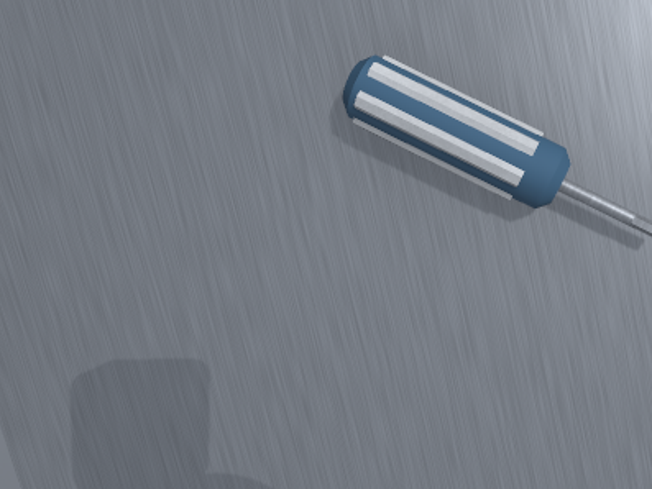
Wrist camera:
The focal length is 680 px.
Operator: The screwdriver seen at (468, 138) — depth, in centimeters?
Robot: 17.0 cm
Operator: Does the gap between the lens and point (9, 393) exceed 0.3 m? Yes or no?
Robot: No
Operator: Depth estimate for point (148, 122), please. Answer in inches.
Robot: 8.5 in
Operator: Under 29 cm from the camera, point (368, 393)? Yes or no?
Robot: Yes
